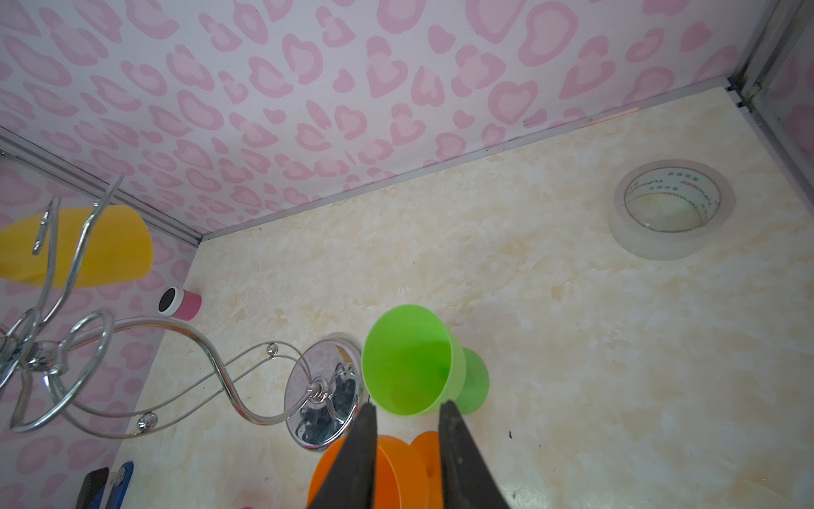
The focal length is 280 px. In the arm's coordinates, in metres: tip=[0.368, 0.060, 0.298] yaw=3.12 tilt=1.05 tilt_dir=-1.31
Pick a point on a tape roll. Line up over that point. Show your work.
Tape roll: at (670, 206)
Where the gripper would land: (513, 425)
Offset right in the image ≈ 0.223 m
Offset up in the image ≈ 0.213 m
Image right, in the arm's axes = (cos(yaw), sin(yaw)) = (cos(3.12), sin(3.12)) = (-1.000, 0.022)
Image up, in the arm's axes = (-sin(yaw), cos(yaw)) = (-0.022, -1.000)
Move = offset right × image right + offset up × image up = 0.223 × (-1.000, 0.022) + 0.213 × (-0.022, -1.000) = (-0.228, -0.208) m
Goal = tip + move = (0.368, 0.060) + (-0.228, -0.208) = (0.140, -0.148) m
Length of the move = √((-0.228)² + (-0.208)²) = 0.309 m
Lined up before the move (within 0.02 m)? 0.309 ≥ 0.02, so no
